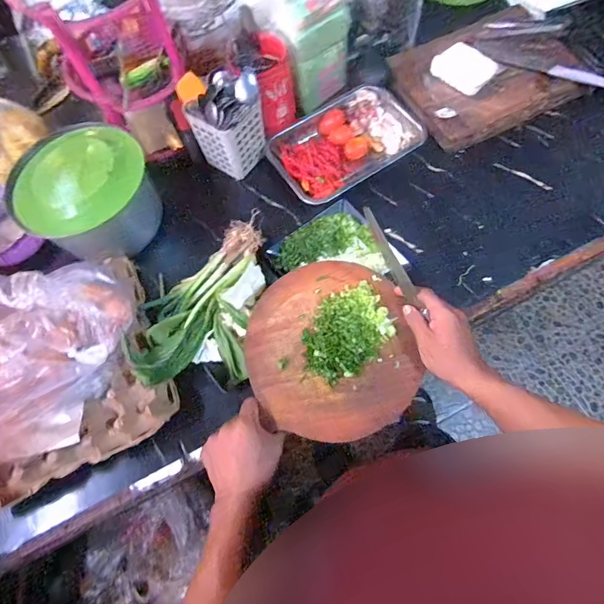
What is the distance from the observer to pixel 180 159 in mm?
765

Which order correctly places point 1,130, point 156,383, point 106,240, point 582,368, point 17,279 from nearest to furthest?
point 17,279
point 156,383
point 106,240
point 1,130
point 582,368

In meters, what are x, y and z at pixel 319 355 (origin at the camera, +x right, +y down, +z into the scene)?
(0.025, 0.075, 0.526)

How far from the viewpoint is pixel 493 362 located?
141.5 centimetres

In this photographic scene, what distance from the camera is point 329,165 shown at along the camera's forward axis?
75.3 cm

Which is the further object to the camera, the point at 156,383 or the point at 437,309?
the point at 156,383

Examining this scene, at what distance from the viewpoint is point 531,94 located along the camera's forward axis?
77.3cm

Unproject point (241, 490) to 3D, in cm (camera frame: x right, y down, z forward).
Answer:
(-7.5, 23.5, 46.4)

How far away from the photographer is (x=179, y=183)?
775 mm

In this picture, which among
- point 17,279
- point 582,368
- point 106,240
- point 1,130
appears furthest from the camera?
point 582,368

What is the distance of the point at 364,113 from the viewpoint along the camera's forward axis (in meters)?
0.788

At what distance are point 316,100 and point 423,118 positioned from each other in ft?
0.746

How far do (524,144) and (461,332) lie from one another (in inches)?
20.48

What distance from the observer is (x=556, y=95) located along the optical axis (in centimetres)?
77.4

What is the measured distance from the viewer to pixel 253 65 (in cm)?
65.1

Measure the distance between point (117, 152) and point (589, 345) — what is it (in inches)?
65.24

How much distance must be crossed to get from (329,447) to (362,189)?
47.1 centimetres

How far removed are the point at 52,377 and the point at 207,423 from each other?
235mm

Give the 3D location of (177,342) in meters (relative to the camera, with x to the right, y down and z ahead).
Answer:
(-0.204, 0.066, 0.611)

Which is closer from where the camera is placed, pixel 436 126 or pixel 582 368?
pixel 436 126

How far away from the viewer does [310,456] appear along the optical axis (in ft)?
1.631

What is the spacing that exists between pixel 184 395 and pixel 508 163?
76.4 cm

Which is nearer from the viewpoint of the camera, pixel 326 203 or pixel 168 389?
pixel 168 389
